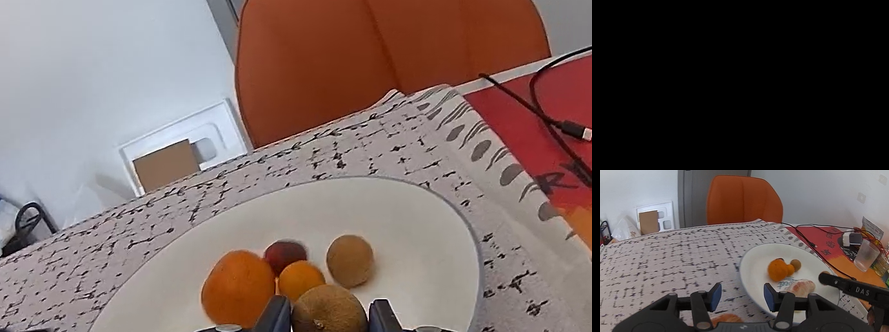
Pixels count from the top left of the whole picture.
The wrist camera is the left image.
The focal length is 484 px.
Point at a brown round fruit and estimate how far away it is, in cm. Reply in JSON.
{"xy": [349, 260], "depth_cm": 24.1}
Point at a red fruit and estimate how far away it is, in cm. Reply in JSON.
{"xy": [284, 252], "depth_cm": 25.3}
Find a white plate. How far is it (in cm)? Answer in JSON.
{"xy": [422, 219], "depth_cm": 23.4}
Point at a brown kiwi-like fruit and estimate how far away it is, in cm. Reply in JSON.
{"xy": [329, 323], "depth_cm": 12.3}
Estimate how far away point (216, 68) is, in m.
1.621
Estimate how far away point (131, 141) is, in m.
1.696
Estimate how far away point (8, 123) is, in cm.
160.9
